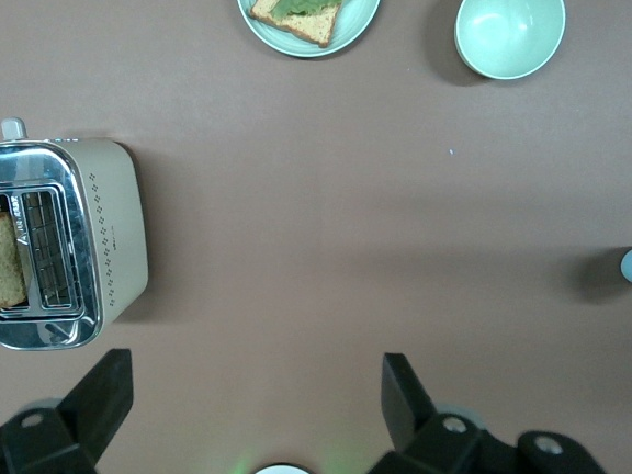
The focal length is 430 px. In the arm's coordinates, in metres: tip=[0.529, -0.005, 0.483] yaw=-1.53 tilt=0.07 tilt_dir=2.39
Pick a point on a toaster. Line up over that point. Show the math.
Toaster: pixel (111, 237)
Spot straight below the gripper: (294, 211)
Offset right in the picture: about -0.231 m
Offset up in the picture: about -0.015 m
Picture right, in the arm's axes = (cos(yaw), sin(yaw)) = (cos(-1.53), sin(-1.53)) = (0.041, -0.999)
Picture up, in the arm's axes = (-sin(yaw), cos(yaw)) = (0.999, 0.041)
Move = offset right * picture right + offset up * picture up = -0.231 * (0.041, -0.999) + (-0.015) * (0.999, 0.041) = (-0.024, 0.230) m
Goal = tip + move = (0.529, -0.005) + (-0.024, 0.230) = (0.505, 0.225) m
Length of the move = sqrt((-0.024)^2 + 0.230^2) = 0.231 m
Lined up already (within 0.02 m)? 0.231 >= 0.02, so no
